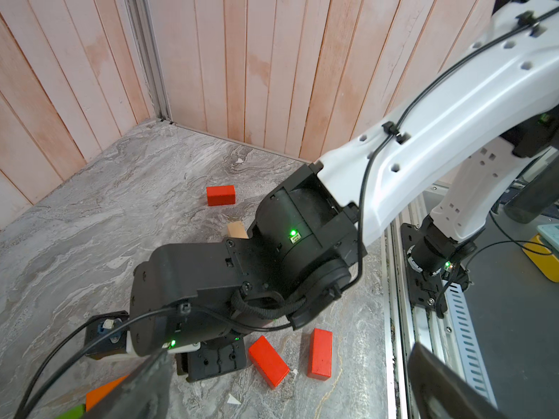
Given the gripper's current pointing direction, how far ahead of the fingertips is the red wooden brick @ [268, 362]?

152 mm along the approach axis.

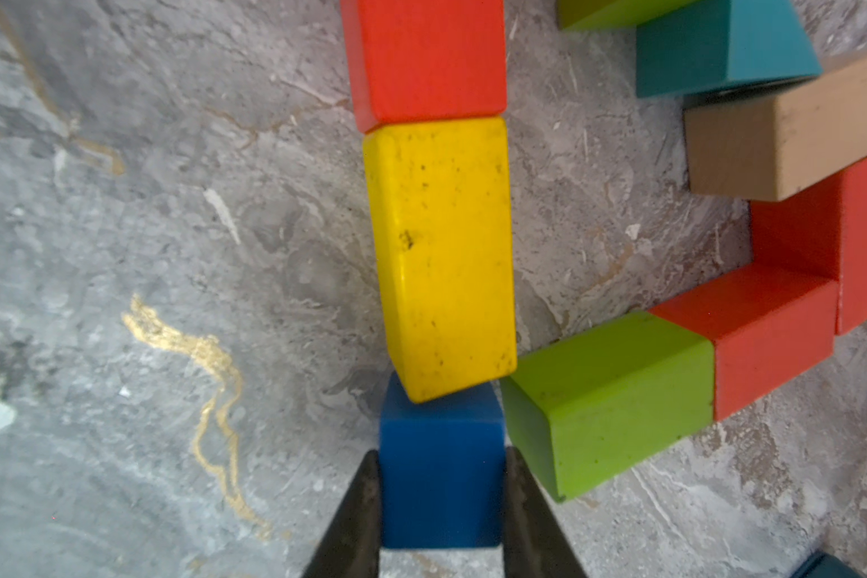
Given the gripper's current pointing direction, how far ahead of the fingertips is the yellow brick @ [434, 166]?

16 mm along the approach axis.

